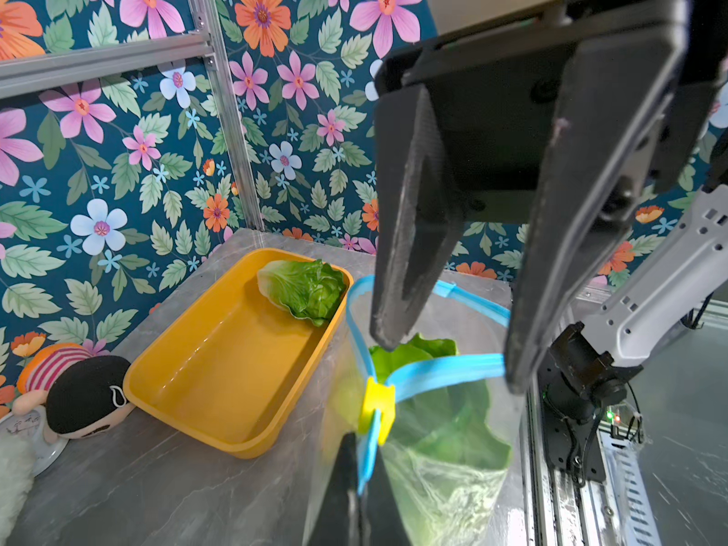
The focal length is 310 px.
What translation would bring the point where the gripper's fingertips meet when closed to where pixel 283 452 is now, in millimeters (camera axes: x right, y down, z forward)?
(-116, 190, 342)

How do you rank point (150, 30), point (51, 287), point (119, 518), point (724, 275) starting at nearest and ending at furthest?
point (724, 275) < point (119, 518) < point (51, 287) < point (150, 30)

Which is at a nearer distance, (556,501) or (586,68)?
(586,68)

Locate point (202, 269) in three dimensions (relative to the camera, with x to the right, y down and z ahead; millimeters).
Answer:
(-387, -8, 730)

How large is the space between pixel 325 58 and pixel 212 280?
1.643 feet

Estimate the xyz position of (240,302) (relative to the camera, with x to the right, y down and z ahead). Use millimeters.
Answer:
(-253, 57, 625)

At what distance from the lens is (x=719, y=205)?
274mm

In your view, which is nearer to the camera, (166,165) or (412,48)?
(412,48)

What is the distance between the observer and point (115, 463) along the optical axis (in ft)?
1.381

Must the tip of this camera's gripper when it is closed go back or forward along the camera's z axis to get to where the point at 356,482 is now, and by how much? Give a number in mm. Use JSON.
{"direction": "back", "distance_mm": 23}

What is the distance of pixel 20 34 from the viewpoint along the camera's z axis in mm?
387

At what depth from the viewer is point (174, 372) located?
1.668ft

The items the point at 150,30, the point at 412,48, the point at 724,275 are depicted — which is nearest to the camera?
the point at 412,48

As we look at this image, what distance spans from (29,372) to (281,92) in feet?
2.064

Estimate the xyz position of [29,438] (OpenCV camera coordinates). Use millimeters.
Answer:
(-437, 203, 395)

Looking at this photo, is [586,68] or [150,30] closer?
[586,68]

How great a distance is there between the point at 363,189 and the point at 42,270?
1.921 ft

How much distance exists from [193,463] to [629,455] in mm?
619

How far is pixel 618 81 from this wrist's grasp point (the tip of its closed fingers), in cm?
11.0

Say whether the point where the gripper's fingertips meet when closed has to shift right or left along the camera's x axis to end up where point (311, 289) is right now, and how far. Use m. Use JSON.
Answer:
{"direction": "left", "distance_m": 0.093}

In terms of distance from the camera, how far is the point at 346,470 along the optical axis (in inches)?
2.99

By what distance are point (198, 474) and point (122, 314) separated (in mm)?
338

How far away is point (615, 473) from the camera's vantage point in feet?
1.364

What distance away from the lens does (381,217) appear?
4.17 inches

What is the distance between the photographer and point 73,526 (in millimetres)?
369

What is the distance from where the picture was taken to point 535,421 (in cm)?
47.0

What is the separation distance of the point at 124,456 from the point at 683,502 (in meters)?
0.759
